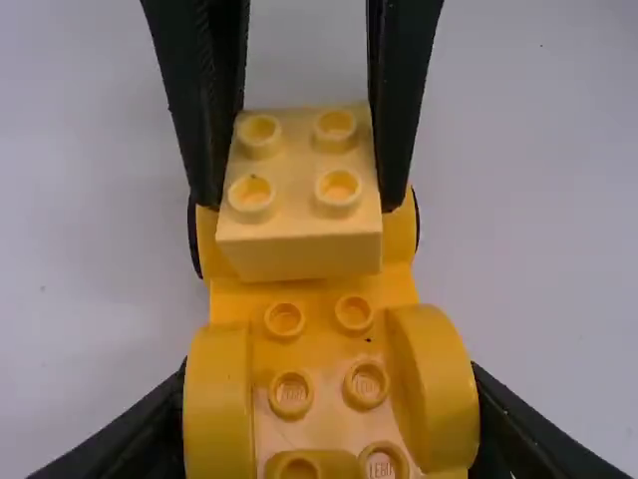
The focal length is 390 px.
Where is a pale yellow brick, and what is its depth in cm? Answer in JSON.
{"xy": [299, 225], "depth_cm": 7.7}
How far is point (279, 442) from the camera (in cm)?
7.4
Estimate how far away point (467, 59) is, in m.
0.187
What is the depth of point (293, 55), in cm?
17.6
